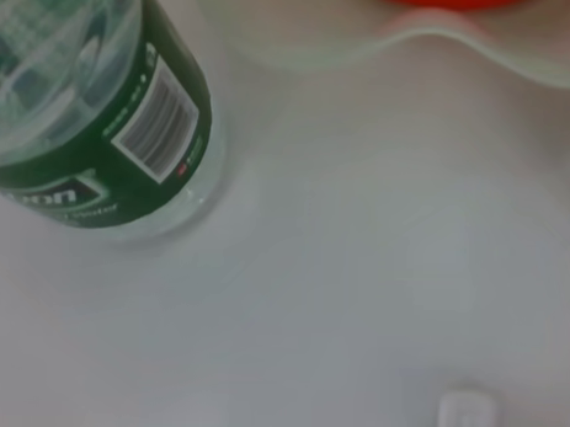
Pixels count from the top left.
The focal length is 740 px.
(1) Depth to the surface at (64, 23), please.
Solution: Looks like 12.6 cm.
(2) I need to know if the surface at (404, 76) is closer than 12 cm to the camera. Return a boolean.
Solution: false
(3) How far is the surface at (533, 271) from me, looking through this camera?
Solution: About 20.2 cm.
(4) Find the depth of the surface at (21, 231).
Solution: Estimated at 22.6 cm.
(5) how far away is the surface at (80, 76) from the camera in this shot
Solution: The depth is 13.5 cm.
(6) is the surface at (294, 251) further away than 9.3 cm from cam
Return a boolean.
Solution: true
